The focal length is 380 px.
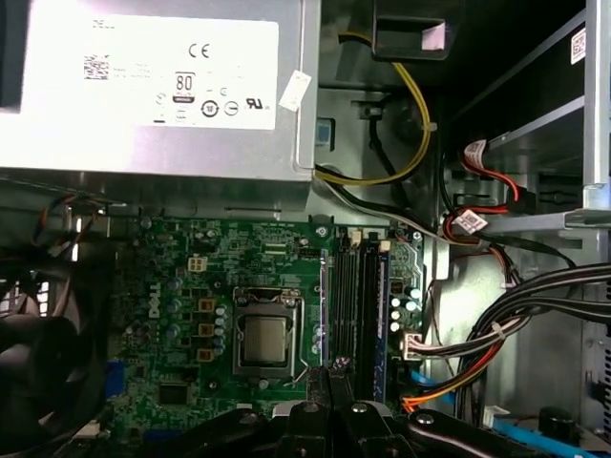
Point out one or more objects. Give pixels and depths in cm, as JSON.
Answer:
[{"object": "white paper label", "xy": [154, 72], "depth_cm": 14.5}, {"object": "dull grey sheet-metal power supply", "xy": [154, 147], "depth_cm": 14.4}]

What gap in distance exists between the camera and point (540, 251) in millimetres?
224

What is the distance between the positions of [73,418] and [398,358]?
20.9 centimetres

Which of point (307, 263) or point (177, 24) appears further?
point (307, 263)

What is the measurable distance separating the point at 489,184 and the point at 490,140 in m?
0.076

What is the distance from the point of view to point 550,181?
0.973ft

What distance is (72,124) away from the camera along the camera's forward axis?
14.3 centimetres

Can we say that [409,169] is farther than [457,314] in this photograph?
No

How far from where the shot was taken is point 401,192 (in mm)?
297

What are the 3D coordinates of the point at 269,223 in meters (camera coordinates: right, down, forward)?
(-0.026, -0.008, 0.287)

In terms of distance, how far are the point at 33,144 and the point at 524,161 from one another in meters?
0.278

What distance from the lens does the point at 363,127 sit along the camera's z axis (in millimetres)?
300

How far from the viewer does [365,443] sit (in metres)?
0.093

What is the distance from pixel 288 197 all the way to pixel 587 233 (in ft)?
0.668

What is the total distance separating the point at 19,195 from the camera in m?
0.189

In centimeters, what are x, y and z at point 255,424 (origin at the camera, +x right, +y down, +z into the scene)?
(-1.3, 5.2, 10.3)

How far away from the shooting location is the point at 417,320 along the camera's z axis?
0.285 meters

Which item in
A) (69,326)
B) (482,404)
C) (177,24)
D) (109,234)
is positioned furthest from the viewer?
(109,234)
